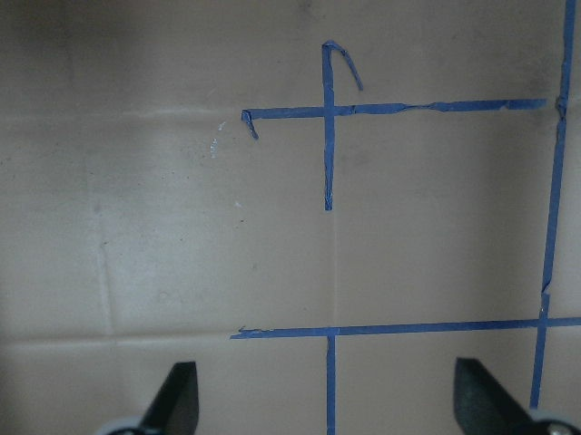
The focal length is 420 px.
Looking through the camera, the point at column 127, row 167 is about 43.7 centimeters away.
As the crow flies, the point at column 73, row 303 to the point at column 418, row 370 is 40.0 centimeters.
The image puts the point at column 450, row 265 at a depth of 46.4 centimeters.
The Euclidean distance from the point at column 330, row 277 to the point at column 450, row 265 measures 13.2 centimeters.
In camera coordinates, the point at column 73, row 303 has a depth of 46.8 centimeters.
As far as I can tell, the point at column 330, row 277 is 46.5 centimeters from the camera.
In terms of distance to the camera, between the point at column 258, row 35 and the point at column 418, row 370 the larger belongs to the point at column 418, row 370.
